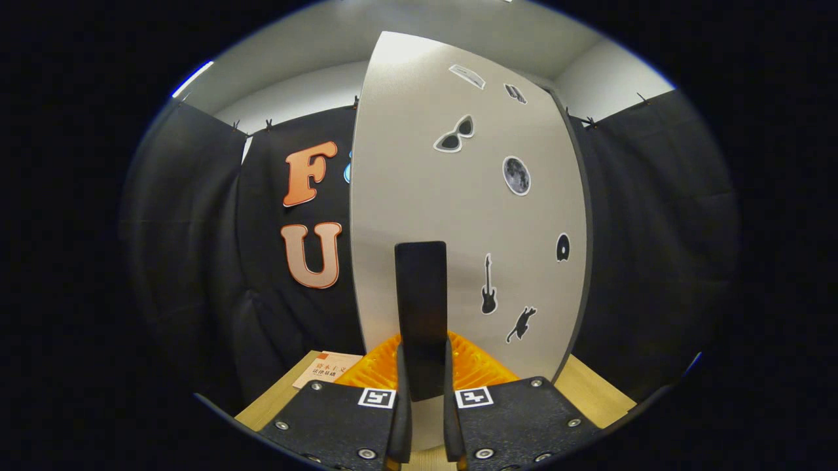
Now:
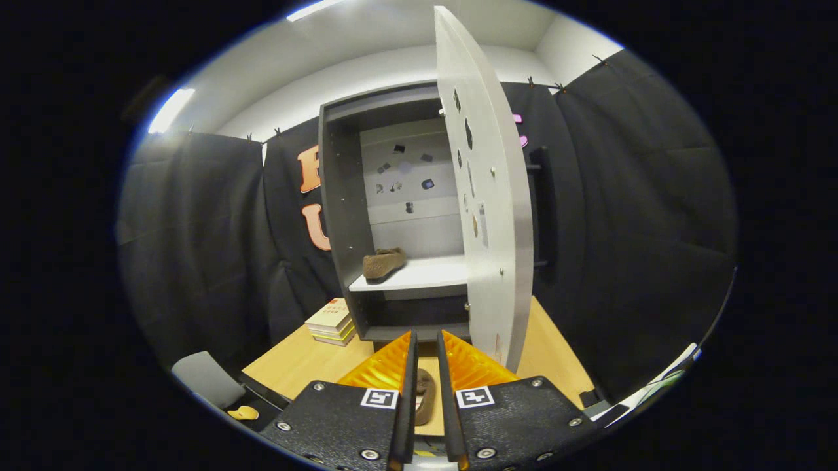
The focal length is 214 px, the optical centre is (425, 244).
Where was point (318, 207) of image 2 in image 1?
[304, 228]
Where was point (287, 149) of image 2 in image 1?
[276, 147]
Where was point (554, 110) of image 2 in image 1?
[588, 147]
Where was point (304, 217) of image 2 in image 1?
[283, 239]
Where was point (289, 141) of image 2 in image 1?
[280, 138]
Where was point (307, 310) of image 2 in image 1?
[284, 357]
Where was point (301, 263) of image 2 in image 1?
[273, 297]
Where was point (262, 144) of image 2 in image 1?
[247, 136]
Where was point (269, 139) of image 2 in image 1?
[256, 132]
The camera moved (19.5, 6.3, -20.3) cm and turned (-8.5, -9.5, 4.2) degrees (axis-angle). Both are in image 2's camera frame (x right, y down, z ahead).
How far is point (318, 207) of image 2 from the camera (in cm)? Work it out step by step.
Same point in image 1: (304, 228)
Lens distortion: too large to triangulate
Depth by eye ~ 97.4 cm
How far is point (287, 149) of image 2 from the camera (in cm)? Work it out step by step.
Same point in image 1: (276, 147)
Lens distortion: too large to triangulate
Depth by eye ~ 96.0 cm
